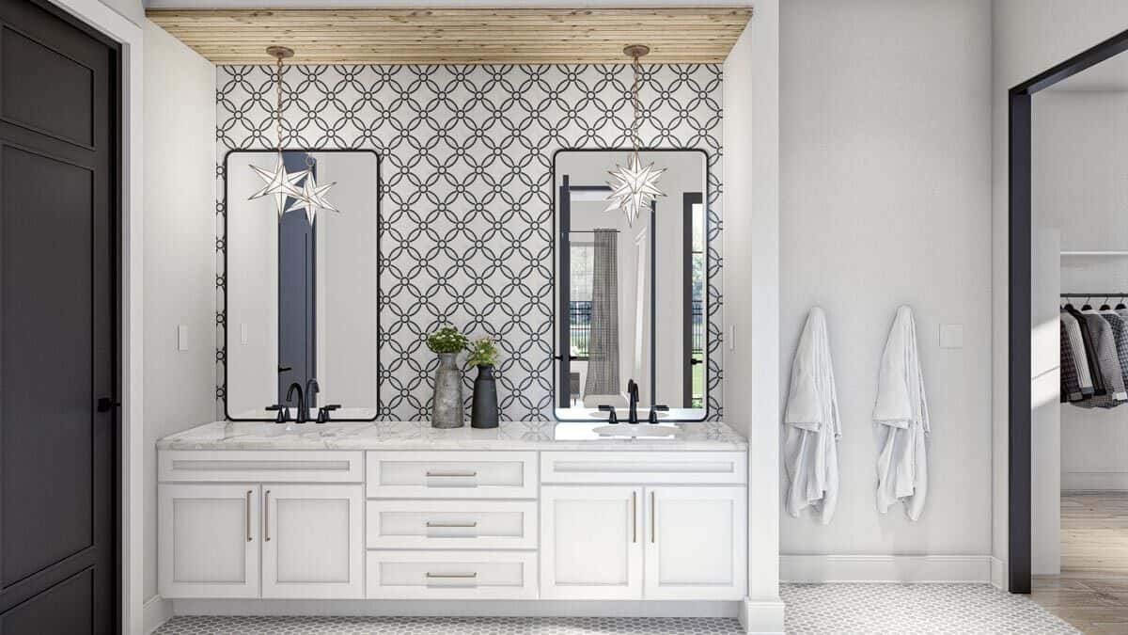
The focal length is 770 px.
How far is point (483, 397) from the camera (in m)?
3.38
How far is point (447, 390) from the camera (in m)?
3.38
